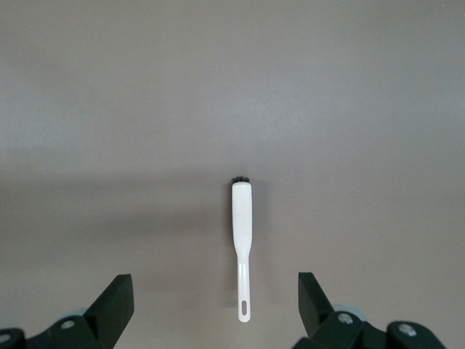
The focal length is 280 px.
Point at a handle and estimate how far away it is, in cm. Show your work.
Location: (243, 265)
Endpoints: (244, 261), (244, 321)
Size in the image = 321 − 261 = 60 px
True size ≈ 11.5 cm
Distance from the camera = focal length × true size ÷ size in the image = 280 × 11.5 ÷ 60 = 53.7 cm
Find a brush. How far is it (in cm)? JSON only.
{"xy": [241, 185], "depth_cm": 54.6}
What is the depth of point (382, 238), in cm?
61.8
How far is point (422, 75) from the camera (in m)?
0.575
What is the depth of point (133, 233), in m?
0.603
